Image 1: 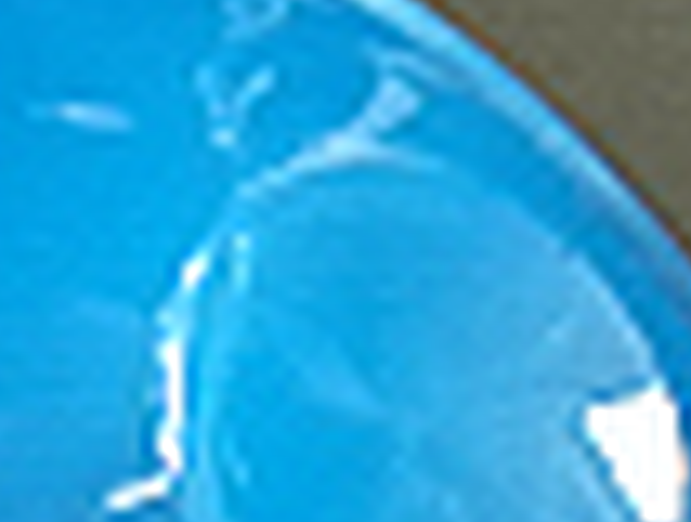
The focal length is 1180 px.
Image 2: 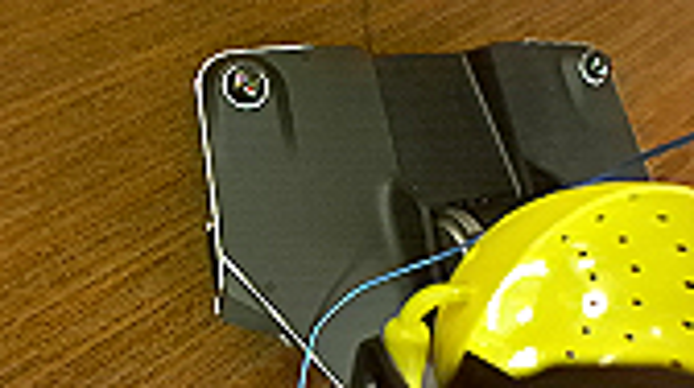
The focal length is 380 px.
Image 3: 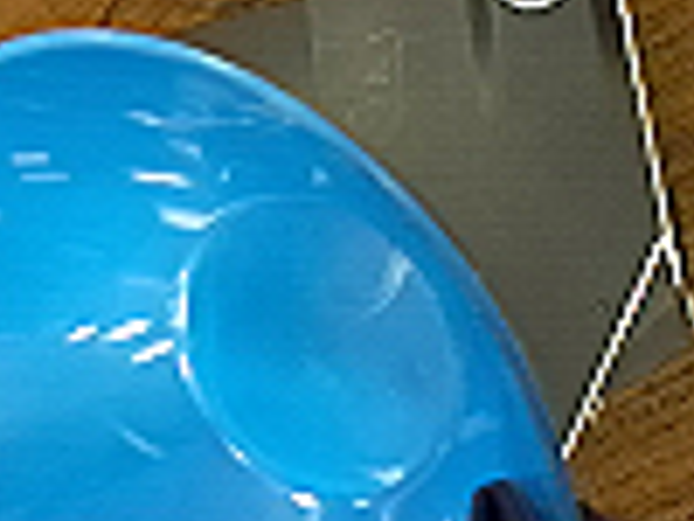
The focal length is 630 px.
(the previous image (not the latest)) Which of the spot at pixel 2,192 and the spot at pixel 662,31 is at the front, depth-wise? The spot at pixel 2,192
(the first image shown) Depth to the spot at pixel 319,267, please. 180 mm
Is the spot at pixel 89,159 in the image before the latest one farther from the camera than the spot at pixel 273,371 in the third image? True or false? True
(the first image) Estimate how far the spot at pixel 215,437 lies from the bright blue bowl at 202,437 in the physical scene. 2 mm
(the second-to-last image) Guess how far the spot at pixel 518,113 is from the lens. 547 mm
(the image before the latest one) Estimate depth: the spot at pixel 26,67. 637 mm
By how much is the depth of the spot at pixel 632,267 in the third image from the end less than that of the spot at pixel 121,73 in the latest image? 36 mm
